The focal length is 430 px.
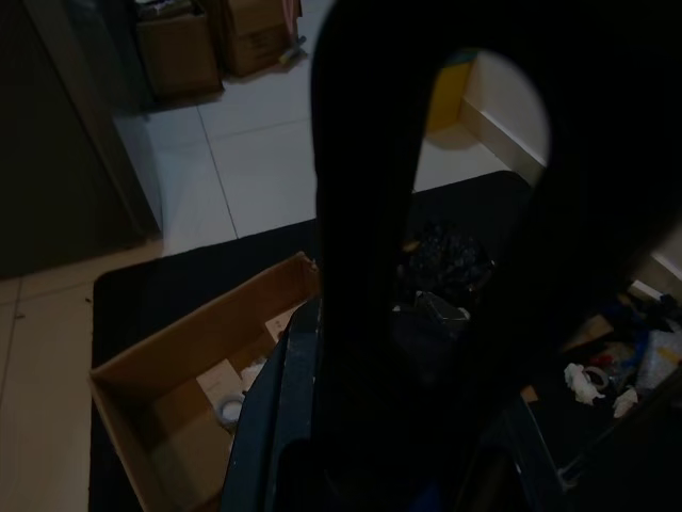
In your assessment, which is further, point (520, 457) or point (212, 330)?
point (212, 330)

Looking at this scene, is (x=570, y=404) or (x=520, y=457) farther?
(x=570, y=404)

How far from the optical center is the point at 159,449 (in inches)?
23.84

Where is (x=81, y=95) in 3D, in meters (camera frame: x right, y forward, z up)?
(-0.515, 0.811, 0.316)

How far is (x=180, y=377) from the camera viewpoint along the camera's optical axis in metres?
0.660

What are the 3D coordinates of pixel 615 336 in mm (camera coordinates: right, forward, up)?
(464, 712, -137)

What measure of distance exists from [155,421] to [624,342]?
30.47 inches

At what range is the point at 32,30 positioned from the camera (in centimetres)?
72.1

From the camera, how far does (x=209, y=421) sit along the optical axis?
2.074ft

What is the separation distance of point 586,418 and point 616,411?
46 mm

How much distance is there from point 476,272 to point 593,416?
0.288 metres

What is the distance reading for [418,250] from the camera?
2.647 feet

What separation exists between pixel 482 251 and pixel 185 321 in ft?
1.768

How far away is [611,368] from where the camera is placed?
2.216ft

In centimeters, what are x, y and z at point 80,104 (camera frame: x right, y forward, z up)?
(-52.2, 81.9, 30.2)

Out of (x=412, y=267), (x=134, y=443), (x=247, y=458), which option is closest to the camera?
(x=247, y=458)

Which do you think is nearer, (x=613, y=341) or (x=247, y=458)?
(x=247, y=458)

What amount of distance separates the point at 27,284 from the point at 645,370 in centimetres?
126.2

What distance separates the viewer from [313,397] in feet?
0.225

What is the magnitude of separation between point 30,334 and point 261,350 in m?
0.559

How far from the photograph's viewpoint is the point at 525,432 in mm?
69

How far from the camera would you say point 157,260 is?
2.842 ft

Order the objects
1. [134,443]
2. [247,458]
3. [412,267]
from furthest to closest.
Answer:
[412,267] > [134,443] > [247,458]
